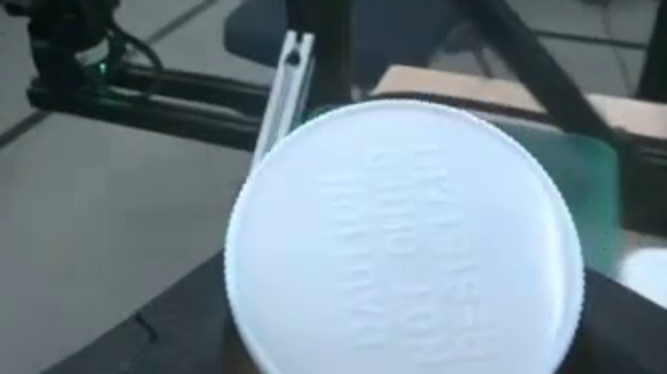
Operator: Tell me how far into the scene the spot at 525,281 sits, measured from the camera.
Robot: It's about 0.076 meters away.
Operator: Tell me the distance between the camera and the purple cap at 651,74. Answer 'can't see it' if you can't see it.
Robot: can't see it
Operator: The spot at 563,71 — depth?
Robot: Roughly 0.403 meters.
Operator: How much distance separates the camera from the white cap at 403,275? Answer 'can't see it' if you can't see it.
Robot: That's 0.077 meters.
